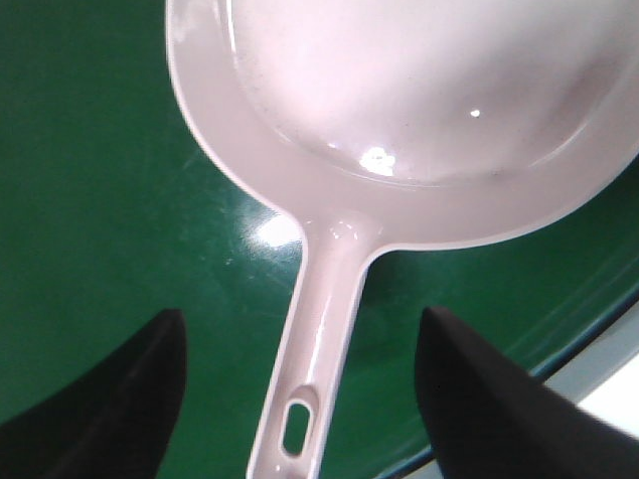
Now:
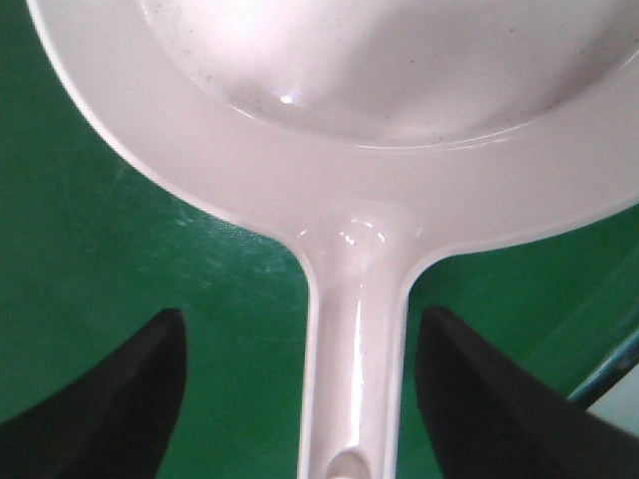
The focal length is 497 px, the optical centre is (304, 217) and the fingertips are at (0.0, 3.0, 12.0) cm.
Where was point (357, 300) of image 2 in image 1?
[331, 277]
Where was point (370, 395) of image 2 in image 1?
[328, 347]
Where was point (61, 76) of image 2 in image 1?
[177, 93]
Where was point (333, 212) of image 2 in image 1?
[328, 213]
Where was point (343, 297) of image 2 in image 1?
[323, 273]
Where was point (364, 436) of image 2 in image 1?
[319, 375]
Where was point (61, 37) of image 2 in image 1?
[183, 68]
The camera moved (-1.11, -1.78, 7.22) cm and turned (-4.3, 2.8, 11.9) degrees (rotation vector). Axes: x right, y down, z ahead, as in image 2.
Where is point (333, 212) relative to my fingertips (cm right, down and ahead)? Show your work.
Match in image 1: (328, 213)
Lens distortion: small
Corrected for the turn = (328, 213) rotated by (4.3, -2.8, -11.9) degrees = (299, 174)
Parallax in y = 174 - 212 = -38 px
Pixels from centre = 174 - 217 = -43 px
Depth = (focal length · move down - pixels from centre · move ahead) / parallax = (497 · (-1.78) - (-43) · 7.22) / (-38) = (-884.66 - (-310.46)) / (-38) = -574.2 / (-38) = 15.1 cm
Right of the camera = (x - centre x) · depth / focal length = (333 - 304) · 15.1 / 497 = 0.9 cm
Down from the camera = (y - centre y) · depth / focal length = (212 - 217) · 15.1 / 497 = -0.2 cm
Offset = (right, down, depth) - fingertips = (0.9, -0.2, 15.1) - (0.0, 3.0, 12.0) = (0.9, -3.2, 3.1) cm
Between the fingers? no
